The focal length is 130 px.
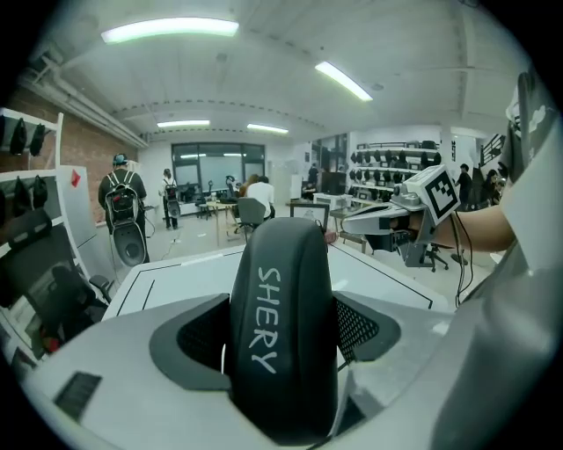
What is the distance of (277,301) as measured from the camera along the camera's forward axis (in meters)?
0.077

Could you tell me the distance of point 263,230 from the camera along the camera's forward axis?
0.094 m

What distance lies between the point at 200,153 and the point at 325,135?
175.39 inches

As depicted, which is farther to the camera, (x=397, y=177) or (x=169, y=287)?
(x=397, y=177)

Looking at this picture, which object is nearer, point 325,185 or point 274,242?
point 274,242

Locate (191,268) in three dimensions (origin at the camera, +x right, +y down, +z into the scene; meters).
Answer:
(-0.278, 0.136, 0.363)

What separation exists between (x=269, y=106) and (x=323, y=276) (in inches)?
149.60

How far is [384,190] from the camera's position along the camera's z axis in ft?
7.179

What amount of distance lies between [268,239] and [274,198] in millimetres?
2193

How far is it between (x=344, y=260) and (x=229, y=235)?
8.297ft

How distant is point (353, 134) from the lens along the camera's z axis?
10.285 ft

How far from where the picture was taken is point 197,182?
418.5cm

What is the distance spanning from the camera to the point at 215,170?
4395 millimetres

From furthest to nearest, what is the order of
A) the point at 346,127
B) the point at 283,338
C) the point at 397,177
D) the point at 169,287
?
the point at 346,127, the point at 397,177, the point at 169,287, the point at 283,338

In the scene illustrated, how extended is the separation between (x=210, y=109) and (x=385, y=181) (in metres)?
3.955

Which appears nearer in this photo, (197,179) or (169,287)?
(169,287)

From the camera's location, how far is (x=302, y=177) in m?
5.205

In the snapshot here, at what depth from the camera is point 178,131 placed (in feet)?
10.332

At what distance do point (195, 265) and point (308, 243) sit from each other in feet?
1.399

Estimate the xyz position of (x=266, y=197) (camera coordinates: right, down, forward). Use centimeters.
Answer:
(-21.8, -45.7, 210.2)

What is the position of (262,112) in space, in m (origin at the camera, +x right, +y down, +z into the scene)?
(-0.428, -2.842, 2.734)

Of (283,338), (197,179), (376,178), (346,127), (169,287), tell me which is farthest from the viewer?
(197,179)

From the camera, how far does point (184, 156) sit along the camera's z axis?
12.160 feet
